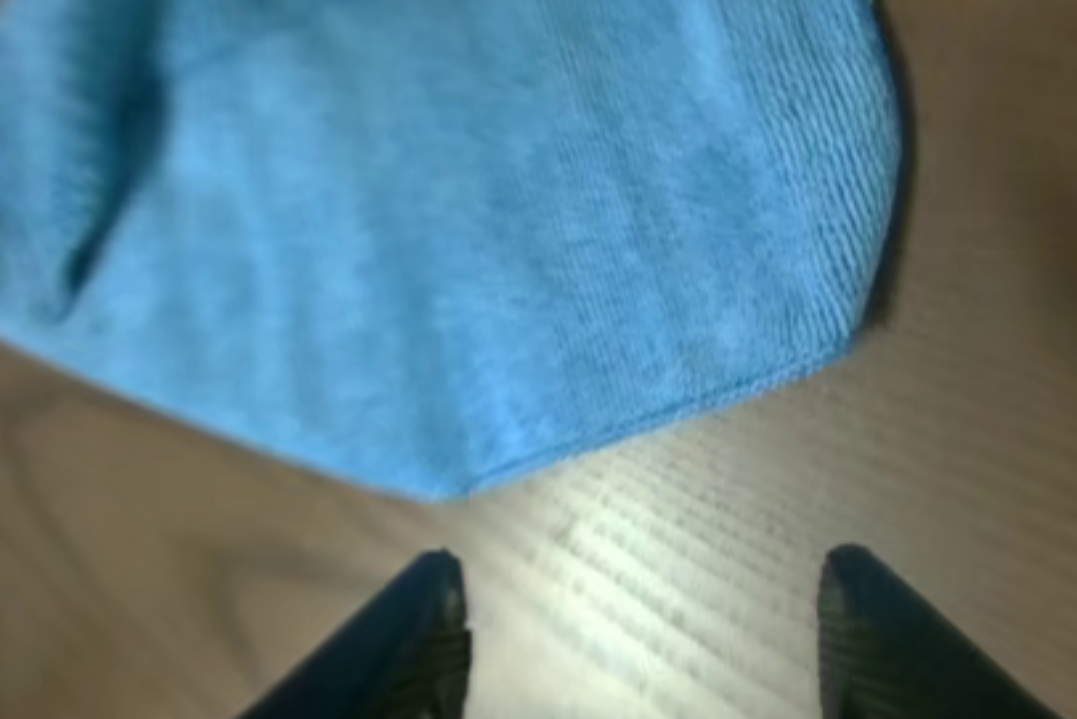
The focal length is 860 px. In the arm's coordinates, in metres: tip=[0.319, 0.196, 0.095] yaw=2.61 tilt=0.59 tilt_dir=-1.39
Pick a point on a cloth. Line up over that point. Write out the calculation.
Cloth: at (412, 107)
Where the gripper would land: (820, 459)
Error right in the picture ≈ -0.108 m
Error up in the picture ≈ 0.086 m
Picture right, in the arm's axes = (cos(yaw), sin(yaw)) = (cos(2.61), sin(2.61)) = (-0.862, 0.507)
Picture up, in the arm's axes = (-sin(yaw), cos(yaw)) = (-0.507, -0.862)
Move = error right * picture right + error up * picture up = -0.108 * (-0.862, 0.507) + 0.086 * (-0.507, -0.862) = (0.049, -0.129) m
Target = tip + move = (0.319, 0.196) + (0.049, -0.129) = (0.368, 0.067) m
Length of the move = sqrt(0.049^2 + (-0.129)^2) = 0.138 m
Already lined up (within 0.02 m)? 0.138 >= 0.02, so no
